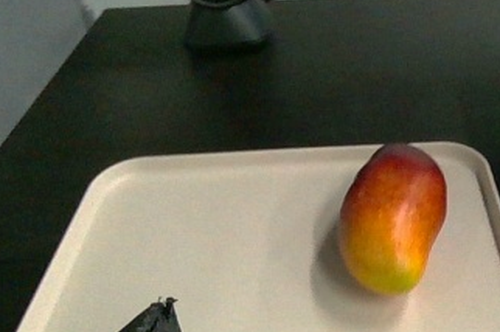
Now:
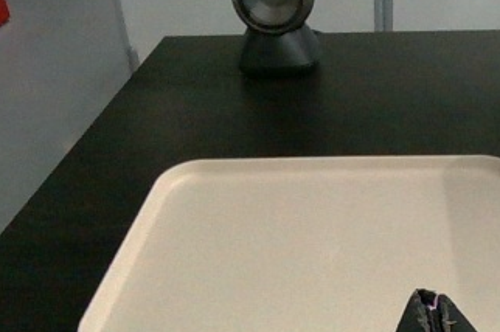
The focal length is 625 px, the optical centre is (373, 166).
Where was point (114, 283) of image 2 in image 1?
[43, 309]
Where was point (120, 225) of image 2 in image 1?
[52, 237]
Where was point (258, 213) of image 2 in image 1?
[203, 217]
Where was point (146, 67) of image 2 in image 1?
[84, 47]
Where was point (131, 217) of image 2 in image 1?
[64, 227]
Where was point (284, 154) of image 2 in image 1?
[233, 145]
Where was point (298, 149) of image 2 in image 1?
[248, 139]
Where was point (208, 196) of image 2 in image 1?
[149, 198]
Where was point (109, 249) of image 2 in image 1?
[40, 266]
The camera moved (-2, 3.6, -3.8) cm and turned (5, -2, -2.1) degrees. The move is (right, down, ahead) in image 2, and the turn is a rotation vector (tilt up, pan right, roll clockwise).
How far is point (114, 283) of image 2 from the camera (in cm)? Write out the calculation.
Match in image 1: (43, 309)
Lens distortion: small
Without the rotation = (43, 309) rotated by (-5, 2, 2.1) degrees = (57, 353)
Disparity in y = 353 - 283 = 70 px
Pixels from centre = 353 - 166 = 187 px
Depth = (focal length · move down - pixels from centre · move ahead) / disparity = (625 · 3.6 - 187 · (-3.8)) / 70 = (2250 - (-710.6)) / 70 = 2960.6 / 70 = 42.3 cm
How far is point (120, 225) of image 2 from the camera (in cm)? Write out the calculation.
Match in image 1: (52, 237)
Lens distortion: small
Without the rotation = (52, 237) rotated by (-5, 2, 2.1) degrees = (72, 280)
Disparity in y = 280 - 225 = 55 px
Pixels from centre = 280 - 166 = 114 px
Depth = (focal length · move down - pixels from centre · move ahead) / disparity = (625 · 3.6 - 114 · (-3.8)) / 55 = (2250 - (-433.2)) / 55 = 2683.2 / 55 = 48.8 cm
